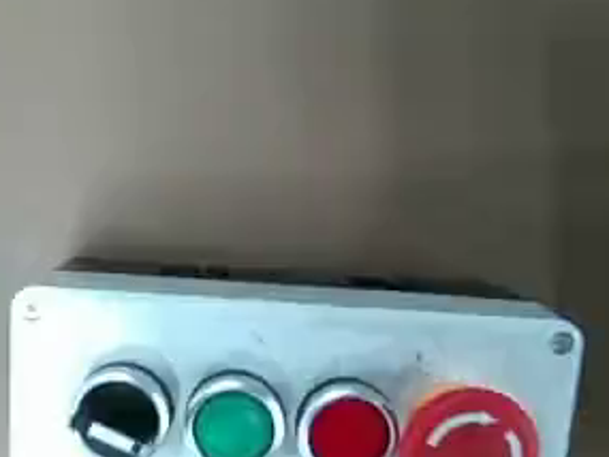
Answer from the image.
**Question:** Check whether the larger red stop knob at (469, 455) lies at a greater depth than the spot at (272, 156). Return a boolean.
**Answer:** false

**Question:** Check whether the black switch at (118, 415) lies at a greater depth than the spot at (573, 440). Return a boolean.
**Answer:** false

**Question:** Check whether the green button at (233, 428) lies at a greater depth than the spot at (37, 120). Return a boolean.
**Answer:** false

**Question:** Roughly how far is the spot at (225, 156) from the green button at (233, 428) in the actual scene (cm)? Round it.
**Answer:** about 11 cm

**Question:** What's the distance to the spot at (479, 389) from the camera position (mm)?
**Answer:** about 232 mm

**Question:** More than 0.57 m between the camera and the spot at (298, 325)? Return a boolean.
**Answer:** false

